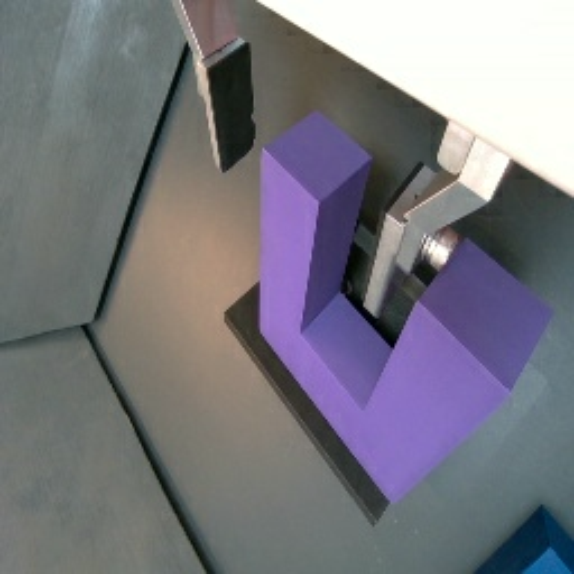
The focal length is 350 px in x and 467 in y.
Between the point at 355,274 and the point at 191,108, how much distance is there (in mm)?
171

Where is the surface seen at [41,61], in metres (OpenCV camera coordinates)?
(-0.186, -0.131, 0.270)

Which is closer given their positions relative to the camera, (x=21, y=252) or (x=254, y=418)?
(x=254, y=418)

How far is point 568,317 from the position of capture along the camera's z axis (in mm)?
157

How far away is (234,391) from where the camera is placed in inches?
10.27

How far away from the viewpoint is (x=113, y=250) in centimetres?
32.3

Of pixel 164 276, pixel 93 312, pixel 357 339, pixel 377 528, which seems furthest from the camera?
pixel 93 312

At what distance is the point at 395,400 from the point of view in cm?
13.2

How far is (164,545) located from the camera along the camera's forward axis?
0.28 metres

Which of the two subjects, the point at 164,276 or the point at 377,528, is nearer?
the point at 377,528

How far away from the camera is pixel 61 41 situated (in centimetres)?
26.6

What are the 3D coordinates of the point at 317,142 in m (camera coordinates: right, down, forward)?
(0.014, -0.042, 0.135)

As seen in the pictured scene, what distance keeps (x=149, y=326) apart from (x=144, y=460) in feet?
0.29

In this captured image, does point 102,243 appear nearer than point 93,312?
Yes

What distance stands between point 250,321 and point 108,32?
20.6 cm

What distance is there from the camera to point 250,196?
25.1 centimetres

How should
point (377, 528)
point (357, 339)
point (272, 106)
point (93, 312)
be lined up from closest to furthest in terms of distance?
point (357, 339) < point (377, 528) < point (272, 106) < point (93, 312)

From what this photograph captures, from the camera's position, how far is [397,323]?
0.19 metres

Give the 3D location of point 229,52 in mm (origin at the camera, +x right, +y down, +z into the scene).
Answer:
(-19, -66, 130)

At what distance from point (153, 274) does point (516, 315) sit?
27.4 cm

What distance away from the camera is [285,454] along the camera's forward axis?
0.780 ft

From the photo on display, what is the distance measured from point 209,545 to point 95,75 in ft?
0.97
